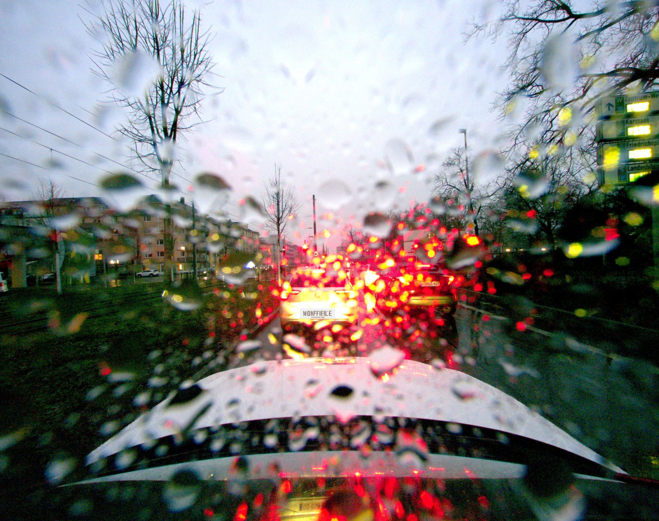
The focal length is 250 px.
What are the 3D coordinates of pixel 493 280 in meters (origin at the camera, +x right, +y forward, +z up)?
(7.84, 12.00, -0.95)

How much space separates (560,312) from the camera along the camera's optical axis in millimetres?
7161

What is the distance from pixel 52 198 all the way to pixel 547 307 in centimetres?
2441

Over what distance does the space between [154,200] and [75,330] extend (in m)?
4.16

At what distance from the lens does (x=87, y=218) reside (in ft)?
195

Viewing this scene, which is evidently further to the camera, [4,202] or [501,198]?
[4,202]

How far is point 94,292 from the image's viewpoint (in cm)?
1651

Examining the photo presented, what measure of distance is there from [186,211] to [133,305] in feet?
219

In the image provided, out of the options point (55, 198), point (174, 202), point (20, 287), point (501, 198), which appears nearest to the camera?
point (174, 202)

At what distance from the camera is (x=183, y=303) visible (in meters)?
9.66

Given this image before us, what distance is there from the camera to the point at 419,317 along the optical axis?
655cm

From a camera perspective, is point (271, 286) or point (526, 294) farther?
point (271, 286)

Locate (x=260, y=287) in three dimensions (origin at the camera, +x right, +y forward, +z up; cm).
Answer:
(-421, 1557, -162)

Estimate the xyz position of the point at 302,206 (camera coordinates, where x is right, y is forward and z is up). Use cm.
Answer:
(-154, 1473, 310)

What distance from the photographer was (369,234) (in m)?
13.8

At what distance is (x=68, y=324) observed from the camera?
22.7 ft

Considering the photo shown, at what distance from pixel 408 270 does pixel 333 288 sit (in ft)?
8.36

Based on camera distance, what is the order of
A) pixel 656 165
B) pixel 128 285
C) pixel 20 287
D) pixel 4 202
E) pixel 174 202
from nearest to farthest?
pixel 174 202 < pixel 656 165 < pixel 128 285 < pixel 20 287 < pixel 4 202

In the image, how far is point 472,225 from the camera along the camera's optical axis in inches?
547

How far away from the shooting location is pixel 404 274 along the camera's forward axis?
22.4ft

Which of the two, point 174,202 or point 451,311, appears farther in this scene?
point 451,311

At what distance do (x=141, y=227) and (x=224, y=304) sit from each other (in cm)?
6427

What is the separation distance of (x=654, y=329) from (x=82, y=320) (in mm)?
13770
